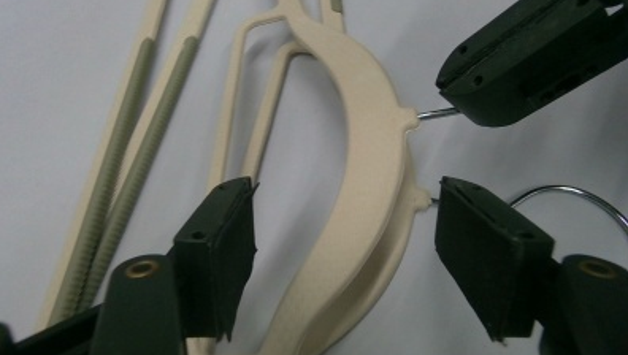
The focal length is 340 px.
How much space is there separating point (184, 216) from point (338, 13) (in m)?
0.128

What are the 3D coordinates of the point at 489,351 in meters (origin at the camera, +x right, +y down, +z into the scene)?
(0.056, 0.056, 0.110)

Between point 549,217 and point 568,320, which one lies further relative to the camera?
point 549,217

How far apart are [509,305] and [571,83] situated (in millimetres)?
60

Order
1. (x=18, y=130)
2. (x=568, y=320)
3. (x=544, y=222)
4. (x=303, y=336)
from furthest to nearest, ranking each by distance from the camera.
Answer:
(x=18, y=130), (x=544, y=222), (x=303, y=336), (x=568, y=320)

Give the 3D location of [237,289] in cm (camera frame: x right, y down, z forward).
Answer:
(-1.8, 2.7, 8.1)

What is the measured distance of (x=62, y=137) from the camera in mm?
156

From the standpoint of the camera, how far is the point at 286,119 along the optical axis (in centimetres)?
15.4

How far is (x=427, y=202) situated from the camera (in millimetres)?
132

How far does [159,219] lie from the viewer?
0.136 meters

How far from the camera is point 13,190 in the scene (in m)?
0.145

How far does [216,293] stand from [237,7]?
0.170m

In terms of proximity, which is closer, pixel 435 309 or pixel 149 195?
pixel 435 309

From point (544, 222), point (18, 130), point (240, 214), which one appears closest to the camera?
point (240, 214)

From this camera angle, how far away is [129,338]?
0.048 meters

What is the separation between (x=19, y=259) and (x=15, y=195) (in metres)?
0.030

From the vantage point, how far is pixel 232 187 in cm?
8.9

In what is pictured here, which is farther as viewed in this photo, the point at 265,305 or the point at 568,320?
the point at 265,305

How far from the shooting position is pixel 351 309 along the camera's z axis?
0.115 m

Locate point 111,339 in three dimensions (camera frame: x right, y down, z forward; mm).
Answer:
(-29, 23, 48)

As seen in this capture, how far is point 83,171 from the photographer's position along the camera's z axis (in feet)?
0.482

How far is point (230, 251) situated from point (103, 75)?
5.79 inches

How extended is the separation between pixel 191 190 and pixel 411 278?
0.092 m
